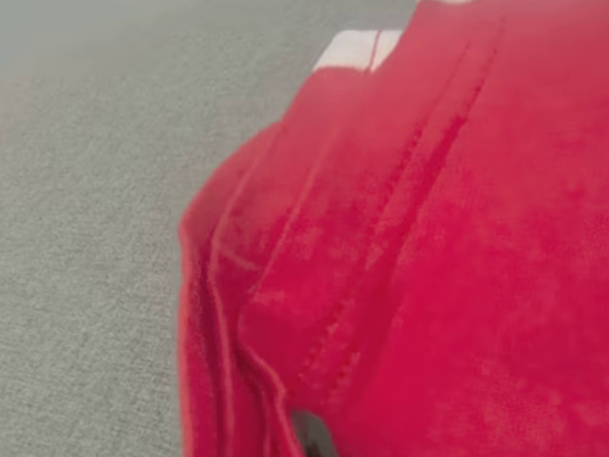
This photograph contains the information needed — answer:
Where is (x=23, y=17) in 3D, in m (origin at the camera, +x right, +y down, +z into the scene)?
(-0.351, -0.258, 0.932)

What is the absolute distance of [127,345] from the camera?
0.627 ft

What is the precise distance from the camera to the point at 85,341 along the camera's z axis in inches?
7.98

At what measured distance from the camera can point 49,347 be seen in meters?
0.210

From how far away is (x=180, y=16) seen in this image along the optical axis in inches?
13.41

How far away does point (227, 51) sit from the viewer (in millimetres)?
286

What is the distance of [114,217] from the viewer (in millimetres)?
241

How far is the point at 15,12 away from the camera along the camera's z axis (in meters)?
0.930

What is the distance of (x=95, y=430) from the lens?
17.5 centimetres

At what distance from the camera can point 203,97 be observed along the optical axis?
0.268 meters
